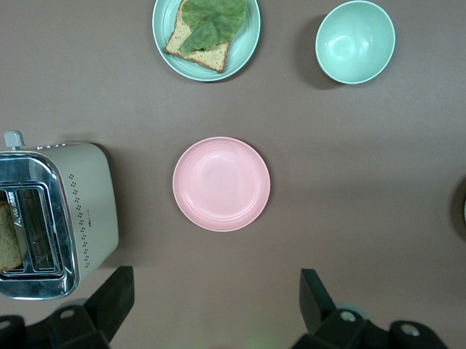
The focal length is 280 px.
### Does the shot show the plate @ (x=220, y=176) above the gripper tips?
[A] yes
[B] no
[A] yes

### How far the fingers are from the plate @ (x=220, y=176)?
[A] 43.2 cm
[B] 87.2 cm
[A] 43.2 cm

